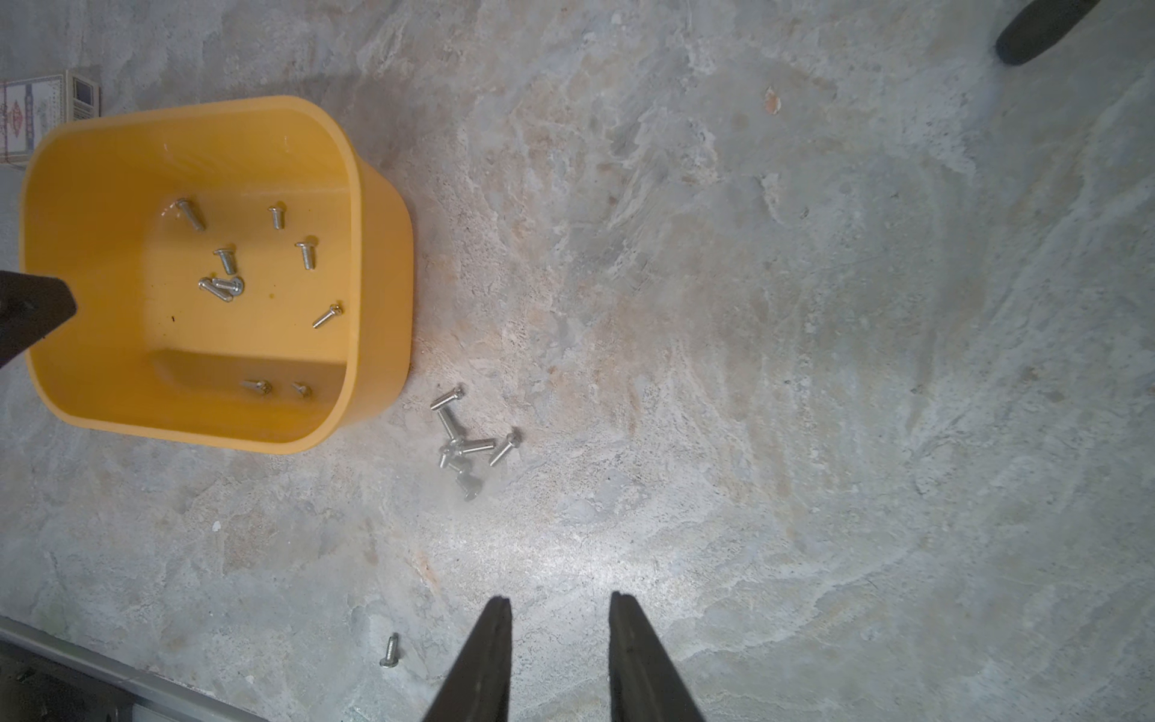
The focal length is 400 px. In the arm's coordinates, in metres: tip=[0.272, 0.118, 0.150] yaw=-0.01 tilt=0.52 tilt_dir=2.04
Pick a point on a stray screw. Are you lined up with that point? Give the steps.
Stray screw: at (511, 444)
Where the gripper would land: (625, 476)
Gap right in the image ≈ -0.069 m
Gap up in the image ≈ 0.014 m
Image right, in the arm's axes = (cos(yaw), sin(yaw)) = (cos(-0.01), sin(-0.01)) = (1.000, -0.010)
Image up, in the arm's axes = (-sin(yaw), cos(yaw)) = (0.010, 1.000)
Move = gap right × image right + gap up × image up = -0.069 × (1.000, -0.010) + 0.014 × (0.010, 1.000) = (-0.069, 0.015) m
Target = tip + move = (0.272, 0.118) + (-0.069, 0.015) = (0.203, 0.133) m
Length of the move = √((-0.069)² + 0.015²) = 0.071 m
Lined up (within 0.02 m)? 0.071 ≥ 0.02, so no
